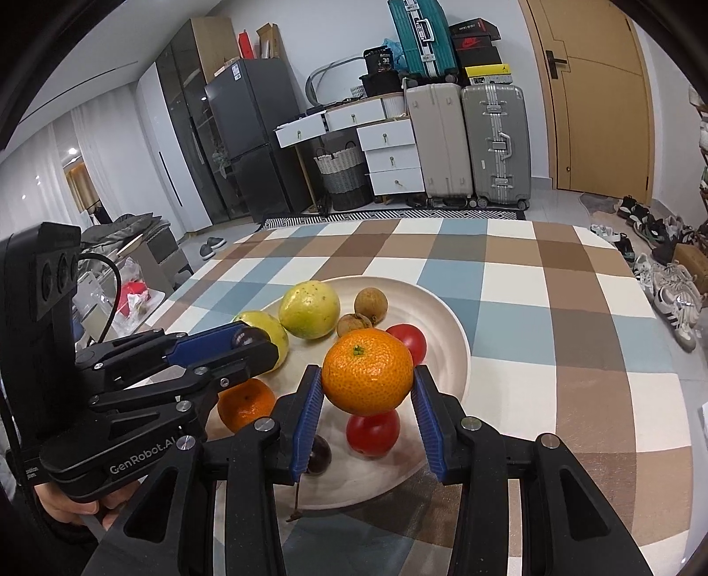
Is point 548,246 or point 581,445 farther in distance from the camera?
point 548,246

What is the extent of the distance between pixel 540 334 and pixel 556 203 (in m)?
1.652

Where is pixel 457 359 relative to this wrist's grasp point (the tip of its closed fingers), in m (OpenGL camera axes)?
(0.056, 0.004, -0.034)

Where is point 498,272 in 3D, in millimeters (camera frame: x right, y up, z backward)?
(131, 35, -250)

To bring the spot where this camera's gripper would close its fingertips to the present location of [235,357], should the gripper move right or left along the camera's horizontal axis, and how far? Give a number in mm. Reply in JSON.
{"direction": "left", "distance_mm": 72}

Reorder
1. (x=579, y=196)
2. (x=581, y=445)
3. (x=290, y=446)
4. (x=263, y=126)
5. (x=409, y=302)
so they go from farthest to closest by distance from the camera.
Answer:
(x=263, y=126) → (x=579, y=196) → (x=409, y=302) → (x=581, y=445) → (x=290, y=446)

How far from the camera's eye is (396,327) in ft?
0.593

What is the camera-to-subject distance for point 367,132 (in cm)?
136.9

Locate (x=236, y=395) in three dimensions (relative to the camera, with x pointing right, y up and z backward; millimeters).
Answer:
(-85, -57, -155)

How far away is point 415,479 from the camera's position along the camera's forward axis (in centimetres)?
12.8

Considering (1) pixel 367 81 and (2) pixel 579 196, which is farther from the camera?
(2) pixel 579 196

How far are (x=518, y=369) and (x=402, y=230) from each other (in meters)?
0.259

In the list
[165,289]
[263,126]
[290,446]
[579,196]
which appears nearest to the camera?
[290,446]

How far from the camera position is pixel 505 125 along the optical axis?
40.17 inches

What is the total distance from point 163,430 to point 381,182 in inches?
68.62

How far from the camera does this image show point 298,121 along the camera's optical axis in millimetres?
1420

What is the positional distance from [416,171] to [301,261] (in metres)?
1.368

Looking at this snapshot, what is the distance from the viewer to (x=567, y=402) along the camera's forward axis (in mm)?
132

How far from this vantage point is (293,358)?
220mm

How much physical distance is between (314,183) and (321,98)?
730 millimetres

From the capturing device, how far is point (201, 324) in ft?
1.009

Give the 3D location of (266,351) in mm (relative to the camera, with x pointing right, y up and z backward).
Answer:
(-58, -25, -147)

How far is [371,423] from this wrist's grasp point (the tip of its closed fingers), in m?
0.024

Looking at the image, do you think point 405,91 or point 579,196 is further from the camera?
point 579,196

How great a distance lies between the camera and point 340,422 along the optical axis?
6.50 inches

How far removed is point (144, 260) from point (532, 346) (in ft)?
4.970

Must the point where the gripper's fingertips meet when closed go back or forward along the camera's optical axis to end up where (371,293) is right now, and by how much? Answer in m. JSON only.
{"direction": "forward", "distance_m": 0.086}
